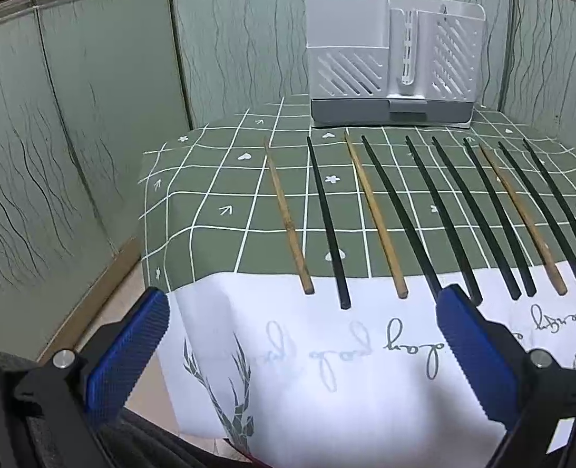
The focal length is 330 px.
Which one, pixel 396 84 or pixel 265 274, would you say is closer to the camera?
pixel 265 274

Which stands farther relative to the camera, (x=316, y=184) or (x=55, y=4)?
(x=55, y=4)

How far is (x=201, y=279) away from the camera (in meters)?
0.246

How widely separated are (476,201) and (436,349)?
172mm

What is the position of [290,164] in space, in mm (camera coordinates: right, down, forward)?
(3, -74, 344)

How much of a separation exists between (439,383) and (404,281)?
0.269 feet

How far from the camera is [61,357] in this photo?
6.6cm

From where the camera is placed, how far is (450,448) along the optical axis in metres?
0.129

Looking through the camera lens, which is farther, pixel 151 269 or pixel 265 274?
pixel 151 269

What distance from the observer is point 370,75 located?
36.4 cm

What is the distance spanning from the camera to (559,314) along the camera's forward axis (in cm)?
17.0

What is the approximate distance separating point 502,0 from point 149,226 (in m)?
0.824

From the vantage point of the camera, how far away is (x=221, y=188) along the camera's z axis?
0.317 m

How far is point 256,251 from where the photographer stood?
251mm

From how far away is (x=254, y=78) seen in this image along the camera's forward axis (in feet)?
2.654

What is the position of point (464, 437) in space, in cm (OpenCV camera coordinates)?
(9.2, 11.3, 13.0)

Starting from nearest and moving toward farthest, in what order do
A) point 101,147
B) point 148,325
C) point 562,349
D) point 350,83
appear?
point 148,325 → point 562,349 → point 350,83 → point 101,147

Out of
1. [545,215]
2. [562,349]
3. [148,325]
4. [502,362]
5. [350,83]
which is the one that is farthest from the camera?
[350,83]

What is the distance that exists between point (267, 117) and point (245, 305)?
320mm

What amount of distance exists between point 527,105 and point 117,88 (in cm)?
101.3

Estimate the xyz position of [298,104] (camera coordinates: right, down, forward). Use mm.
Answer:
(16, -207, 490)

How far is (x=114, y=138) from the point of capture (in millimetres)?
687

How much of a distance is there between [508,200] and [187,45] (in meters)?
0.894
